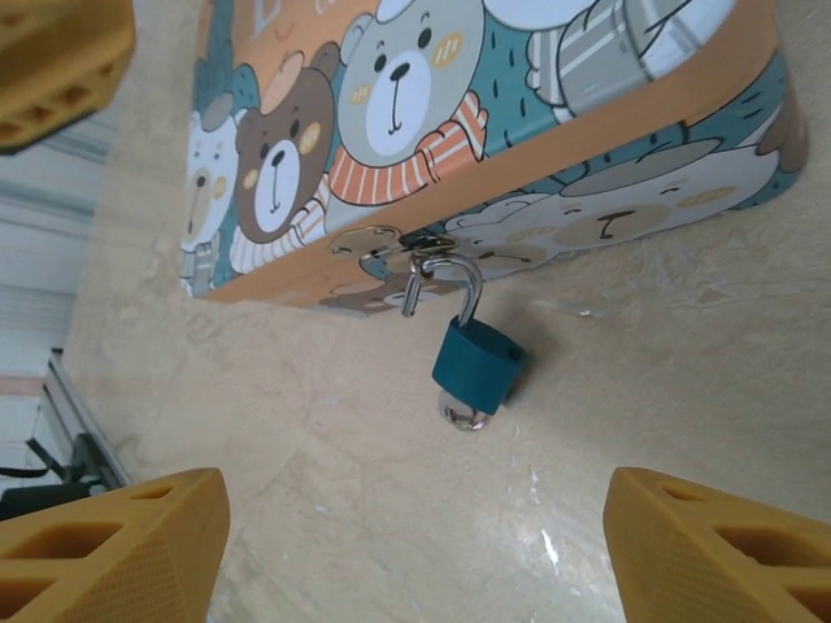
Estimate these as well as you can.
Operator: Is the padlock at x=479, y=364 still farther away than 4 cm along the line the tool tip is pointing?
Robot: Yes.
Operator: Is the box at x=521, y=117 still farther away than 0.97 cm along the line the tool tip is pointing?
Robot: Yes.
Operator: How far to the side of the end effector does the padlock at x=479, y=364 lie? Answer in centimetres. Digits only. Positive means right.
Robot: +2
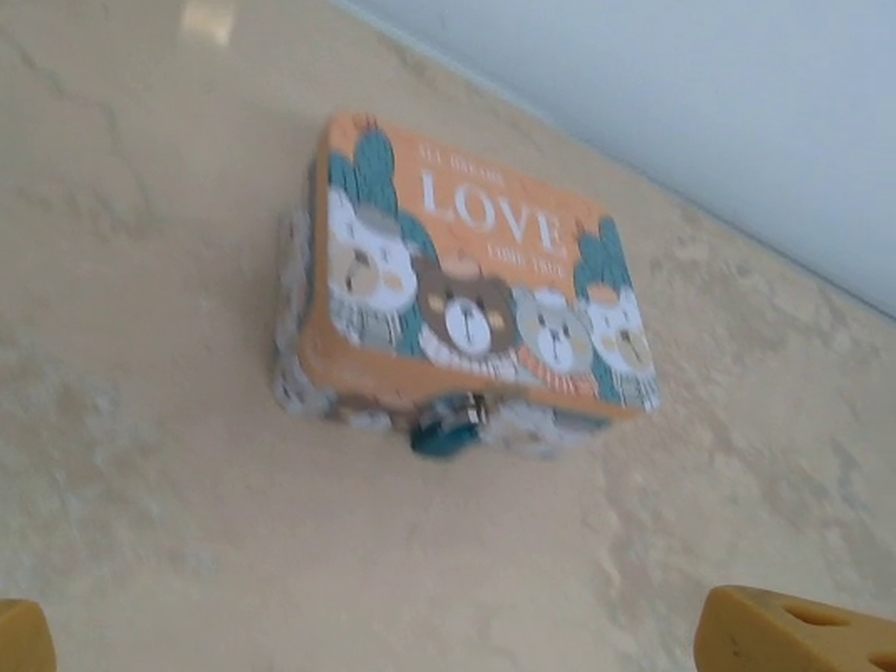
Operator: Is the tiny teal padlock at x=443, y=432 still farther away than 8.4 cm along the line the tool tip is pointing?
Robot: Yes.
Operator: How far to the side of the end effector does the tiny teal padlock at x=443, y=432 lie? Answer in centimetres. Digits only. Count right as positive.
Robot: +4
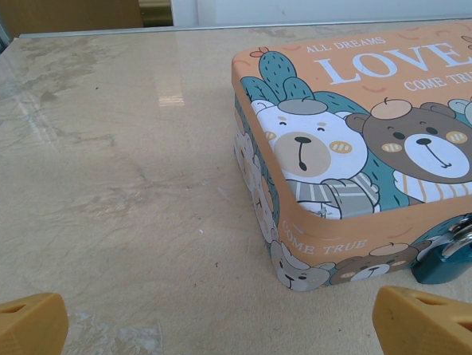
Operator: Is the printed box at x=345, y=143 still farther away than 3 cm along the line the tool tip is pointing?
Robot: Yes.
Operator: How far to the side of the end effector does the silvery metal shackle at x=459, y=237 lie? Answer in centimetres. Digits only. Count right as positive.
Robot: +11
